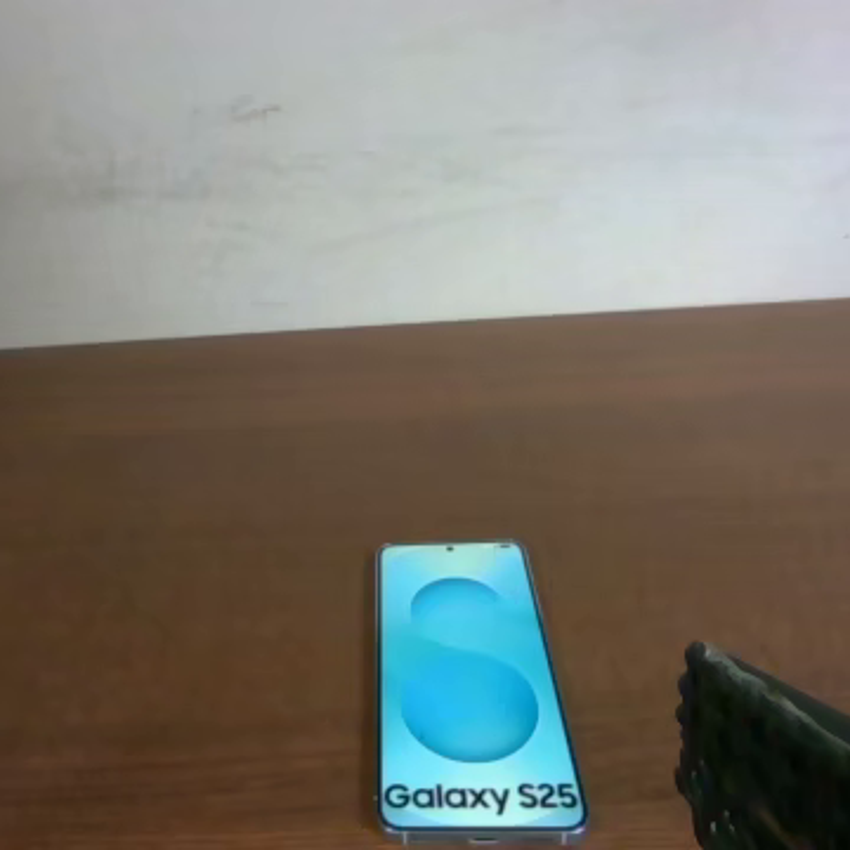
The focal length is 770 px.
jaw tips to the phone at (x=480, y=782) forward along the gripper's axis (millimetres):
110
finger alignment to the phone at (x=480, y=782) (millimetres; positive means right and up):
[53, -151]
